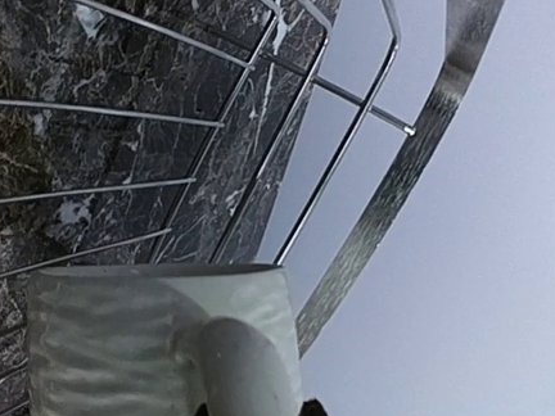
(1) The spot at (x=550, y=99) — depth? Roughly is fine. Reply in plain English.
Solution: It's 0.29 m away.
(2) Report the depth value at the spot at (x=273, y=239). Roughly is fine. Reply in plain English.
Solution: It's about 0.54 m away.
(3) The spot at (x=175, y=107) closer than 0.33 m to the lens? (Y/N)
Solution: Y
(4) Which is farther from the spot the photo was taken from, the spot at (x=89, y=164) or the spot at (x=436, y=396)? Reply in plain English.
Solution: The spot at (x=436, y=396), by depth.
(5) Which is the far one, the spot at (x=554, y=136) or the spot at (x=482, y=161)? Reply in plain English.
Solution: The spot at (x=482, y=161) is more distant.
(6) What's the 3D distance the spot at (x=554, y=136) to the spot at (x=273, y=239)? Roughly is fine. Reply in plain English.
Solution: Somewhere around 0.34 m.
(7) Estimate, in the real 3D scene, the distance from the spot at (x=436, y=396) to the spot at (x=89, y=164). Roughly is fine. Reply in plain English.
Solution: Looks like 0.57 m.
